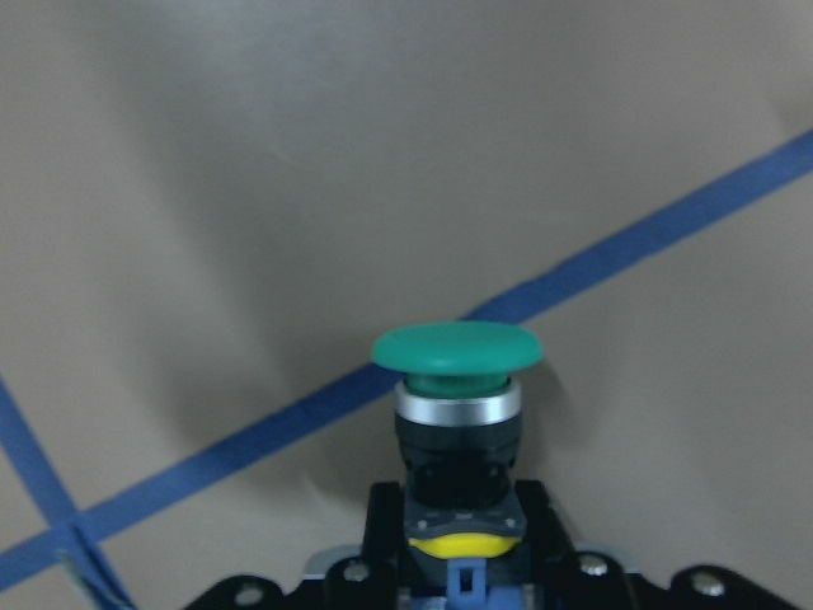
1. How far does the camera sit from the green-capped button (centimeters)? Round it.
about 14 centimeters
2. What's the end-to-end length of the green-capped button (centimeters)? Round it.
about 4 centimeters
